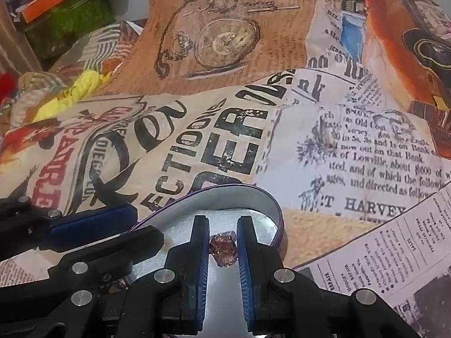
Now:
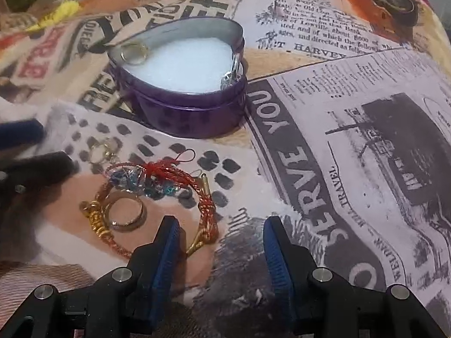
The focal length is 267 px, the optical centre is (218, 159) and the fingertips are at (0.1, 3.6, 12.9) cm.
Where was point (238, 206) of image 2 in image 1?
out of view
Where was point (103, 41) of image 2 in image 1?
[117, 175]
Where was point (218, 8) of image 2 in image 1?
[250, 136]
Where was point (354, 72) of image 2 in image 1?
[413, 236]
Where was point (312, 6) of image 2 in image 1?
[365, 118]
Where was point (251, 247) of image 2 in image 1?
out of view
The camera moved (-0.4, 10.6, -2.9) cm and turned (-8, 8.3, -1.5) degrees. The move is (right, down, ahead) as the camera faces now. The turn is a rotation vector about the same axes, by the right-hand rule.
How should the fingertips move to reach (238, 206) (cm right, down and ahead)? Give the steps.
Same point in image 1: out of view, so can't triangulate
Depth by eye: about 13.3 cm
Right of the camera = (x - centre x) * depth / focal length = (238 - 218) * 13.3 / 267 = 1.0 cm
Down from the camera = (y - centre y) * depth / focal length = (206 - 159) * 13.3 / 267 = 2.3 cm
Offset = (right, down, depth) - fingertips = (1.0, 2.3, 13.3) - (0.1, 3.6, 12.9) = (0.9, -1.3, 0.4) cm
Between the fingers? maybe
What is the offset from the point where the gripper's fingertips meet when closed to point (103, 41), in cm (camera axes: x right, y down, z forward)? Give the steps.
Same point in image 1: (117, 175)
Lens distortion: too large to triangulate
Depth by eye: about 22.9 cm
Right of the camera: about -11.4 cm
Down from the camera: about -11.7 cm
Offset = (right, down, depth) - fingertips = (-11.4, -11.7, 22.9) - (0.1, 3.6, 12.9) = (-11.5, -15.3, 10.0) cm
Between the fingers? no
